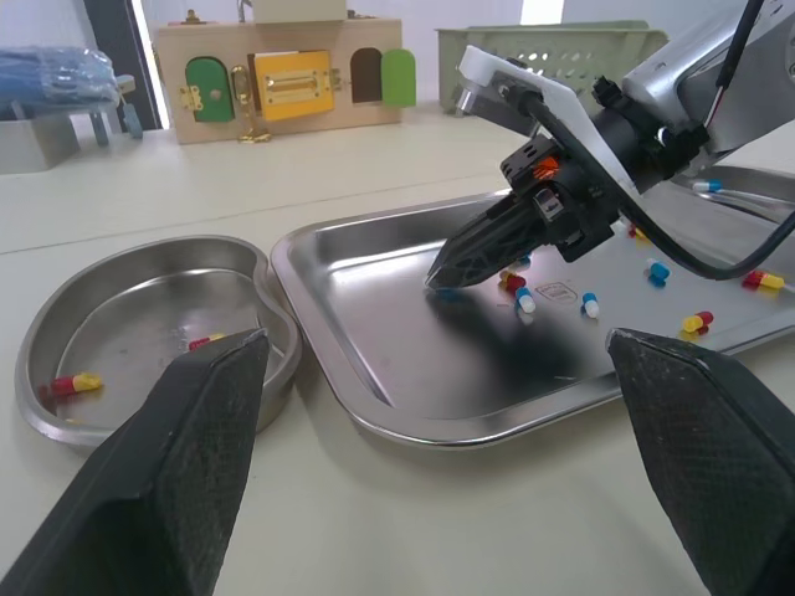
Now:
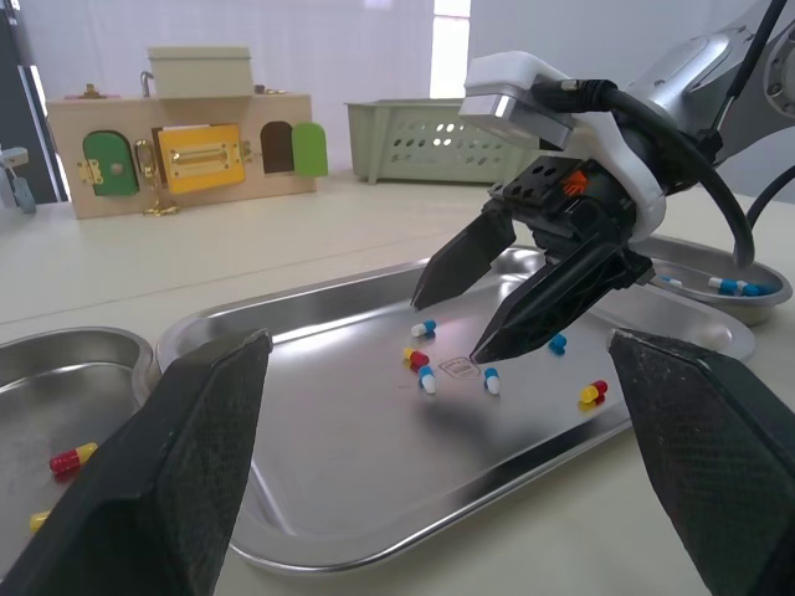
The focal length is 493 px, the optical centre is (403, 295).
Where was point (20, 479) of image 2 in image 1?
[167, 358]
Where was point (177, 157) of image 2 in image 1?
[271, 83]
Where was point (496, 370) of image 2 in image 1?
[594, 295]
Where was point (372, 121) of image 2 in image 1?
[463, 47]
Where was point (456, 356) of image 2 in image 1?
[553, 282]
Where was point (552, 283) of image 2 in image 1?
moved
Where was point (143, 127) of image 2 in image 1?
[240, 53]
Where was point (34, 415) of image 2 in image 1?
[169, 308]
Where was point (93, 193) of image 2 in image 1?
[194, 119]
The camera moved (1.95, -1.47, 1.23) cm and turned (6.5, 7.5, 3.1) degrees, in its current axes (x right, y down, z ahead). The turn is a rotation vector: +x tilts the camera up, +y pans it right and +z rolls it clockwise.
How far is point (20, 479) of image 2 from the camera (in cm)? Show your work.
In image 1: (167, 358)
Lens distortion: too large to triangulate
Depth by eye: about 20.7 cm
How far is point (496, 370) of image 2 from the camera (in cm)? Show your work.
In image 1: (594, 295)
Lens distortion: small
Without the rotation = (594, 295) rotated by (-6.5, -7.5, -3.1) degrees = (525, 342)
Disparity in x = 525 - 496 = 29 px
Pixels from centre = 525 - 403 = 122 px
Depth = (focal length * move right - pixels from centre * move ahead) / disparity = (493 * 1.95 - 122 * 1.23) / 29 = (961.35 - 150.06) / 29 = 811.29 / 29 = 28.0 cm
